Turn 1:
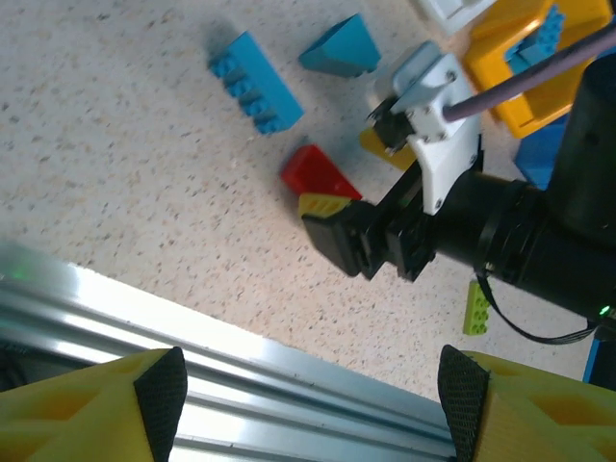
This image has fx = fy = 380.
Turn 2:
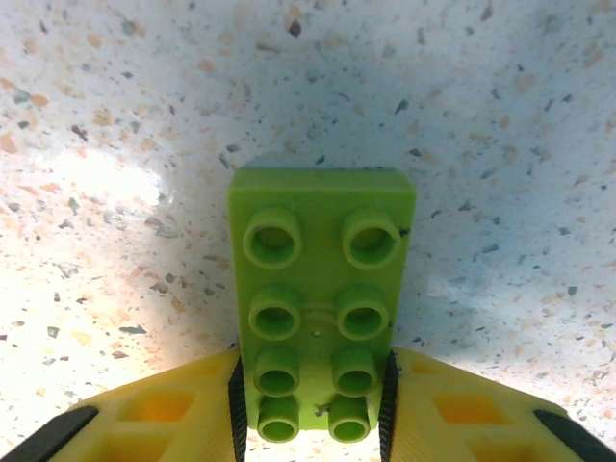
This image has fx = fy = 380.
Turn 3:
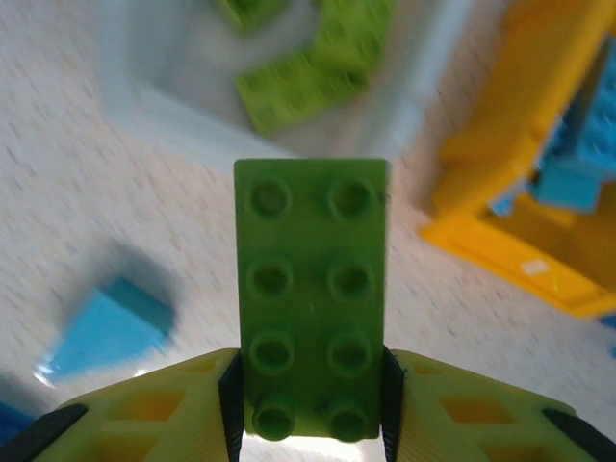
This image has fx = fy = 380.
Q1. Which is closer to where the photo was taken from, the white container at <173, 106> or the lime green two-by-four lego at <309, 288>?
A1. The lime green two-by-four lego.

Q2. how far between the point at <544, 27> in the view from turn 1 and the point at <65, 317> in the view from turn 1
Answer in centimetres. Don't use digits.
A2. Fifty-two centimetres.

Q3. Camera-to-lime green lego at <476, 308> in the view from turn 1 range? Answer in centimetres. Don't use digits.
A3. Forty-five centimetres.

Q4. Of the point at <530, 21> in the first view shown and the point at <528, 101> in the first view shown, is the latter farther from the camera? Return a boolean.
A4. True

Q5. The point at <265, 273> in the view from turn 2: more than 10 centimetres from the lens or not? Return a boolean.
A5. False

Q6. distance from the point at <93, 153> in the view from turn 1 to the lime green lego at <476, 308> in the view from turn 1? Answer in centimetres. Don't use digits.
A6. Forty-two centimetres.

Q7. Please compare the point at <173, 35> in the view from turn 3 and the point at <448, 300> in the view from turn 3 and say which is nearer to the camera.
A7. The point at <173, 35> in the view from turn 3.

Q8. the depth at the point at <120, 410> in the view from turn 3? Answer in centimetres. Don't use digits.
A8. Six centimetres.

